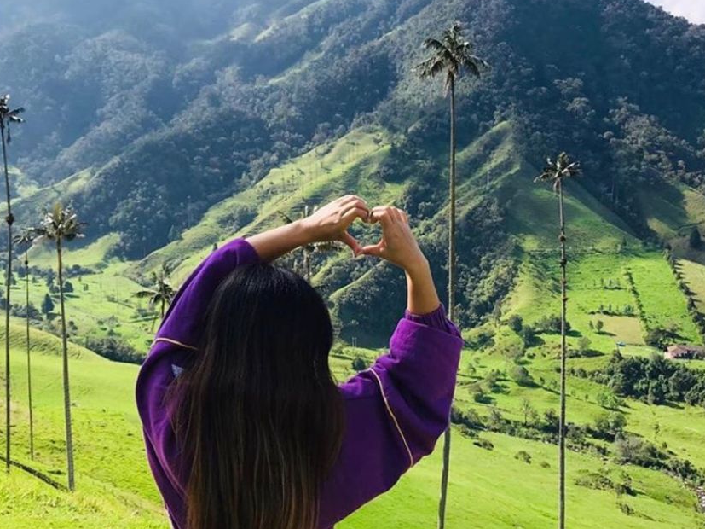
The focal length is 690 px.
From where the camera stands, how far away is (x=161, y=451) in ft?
8.46

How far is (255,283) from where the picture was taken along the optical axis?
2.59m

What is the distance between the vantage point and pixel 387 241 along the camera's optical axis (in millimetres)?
2906

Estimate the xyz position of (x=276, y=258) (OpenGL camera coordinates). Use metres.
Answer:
(-0.33, 0.03, -2.93)

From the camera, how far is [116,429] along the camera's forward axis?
195 ft

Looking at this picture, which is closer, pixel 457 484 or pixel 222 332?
pixel 222 332

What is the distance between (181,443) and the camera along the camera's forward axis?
252cm

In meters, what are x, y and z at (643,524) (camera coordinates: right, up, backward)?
(31.68, -28.44, -78.69)

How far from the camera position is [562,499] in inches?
1305

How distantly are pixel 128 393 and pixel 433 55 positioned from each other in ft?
197

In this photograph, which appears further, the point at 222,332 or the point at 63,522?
the point at 63,522

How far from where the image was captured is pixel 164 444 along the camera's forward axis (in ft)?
8.40

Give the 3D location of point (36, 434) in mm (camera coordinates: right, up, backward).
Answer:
(-25472, -13724, -54019)

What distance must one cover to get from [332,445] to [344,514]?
0.33m

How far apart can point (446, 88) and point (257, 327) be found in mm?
27962

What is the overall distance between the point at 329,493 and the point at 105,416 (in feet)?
217

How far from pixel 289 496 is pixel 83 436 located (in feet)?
194

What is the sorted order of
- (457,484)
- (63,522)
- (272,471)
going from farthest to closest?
(457,484), (63,522), (272,471)

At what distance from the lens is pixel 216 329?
2539mm

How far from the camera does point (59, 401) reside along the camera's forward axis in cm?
7187

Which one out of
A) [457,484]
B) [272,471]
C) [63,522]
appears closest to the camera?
[272,471]

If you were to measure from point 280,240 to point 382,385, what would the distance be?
715 millimetres
